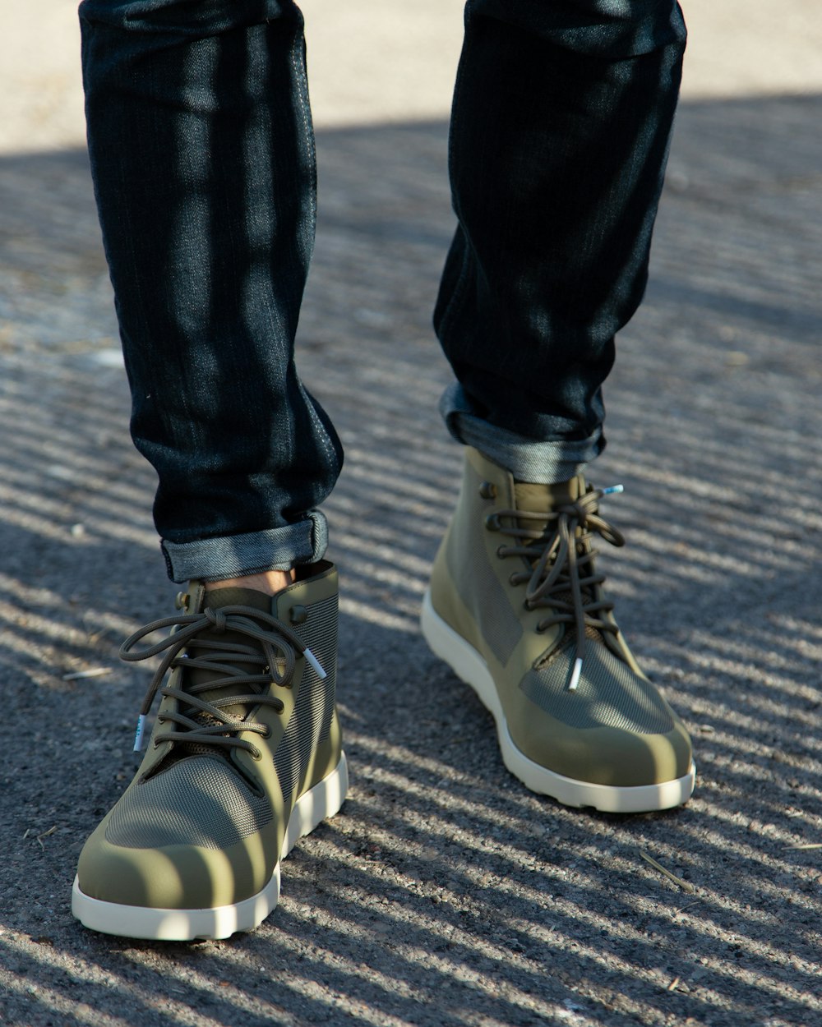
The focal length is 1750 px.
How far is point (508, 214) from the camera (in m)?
1.098
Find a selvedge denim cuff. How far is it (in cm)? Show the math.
Location: (518, 444)
Edge pixels: (440, 412), (584, 467)
Apparent size = sqrt((584 - 440)**2 + (467 - 412)**2) = 154 px
Real size ~ 10.2 cm
Depth = focal length * real size / apparent size = 1750 * 10.2 / 154 = 115.9 cm
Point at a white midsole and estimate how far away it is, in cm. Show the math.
Location: (217, 915)
Edge pixels: (106, 933), (344, 798)
Apparent size = sqrt((344 - 106)**2 + (933 - 798)**2) = 274 px
Real size ~ 15.4 cm
Depth = focal length * real size / apparent size = 1750 * 15.4 / 274 = 98.4 cm
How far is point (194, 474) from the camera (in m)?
1.038
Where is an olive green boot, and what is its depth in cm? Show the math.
Location: (223, 765)
Edge pixels: (149, 937), (321, 562)
Apparent size = sqrt((321 - 149)**2 + (937 - 562)**2) = 413 px
Real size ~ 24.5 cm
Depth = focal length * real size / apparent size = 1750 * 24.5 / 413 = 103.8 cm
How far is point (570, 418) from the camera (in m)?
1.145
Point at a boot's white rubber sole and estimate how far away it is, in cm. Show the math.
Location: (527, 766)
Edge pixels: (420, 624), (650, 812)
Apparent size = sqrt((650 - 420)**2 + (812 - 624)**2) = 297 px
Real size ~ 18.9 cm
Depth = focal length * real size / apparent size = 1750 * 18.9 / 297 = 111.4 cm
